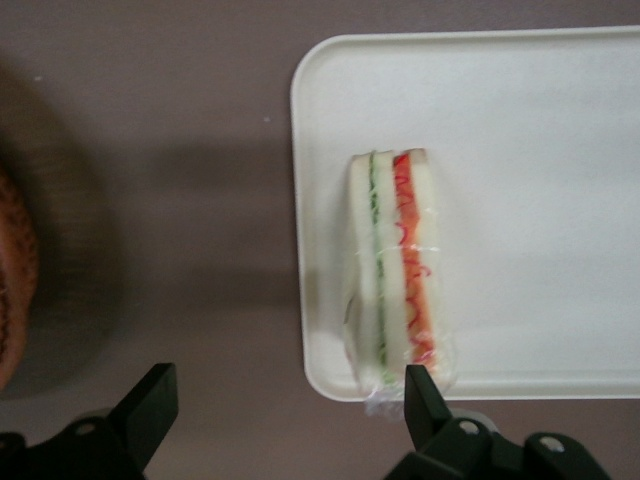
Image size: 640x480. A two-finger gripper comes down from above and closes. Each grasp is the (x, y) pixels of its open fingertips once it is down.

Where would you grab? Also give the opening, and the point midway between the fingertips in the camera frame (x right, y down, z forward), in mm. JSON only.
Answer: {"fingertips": [[334, 270], [455, 263]], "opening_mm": 73, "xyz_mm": [43, 13, 232]}

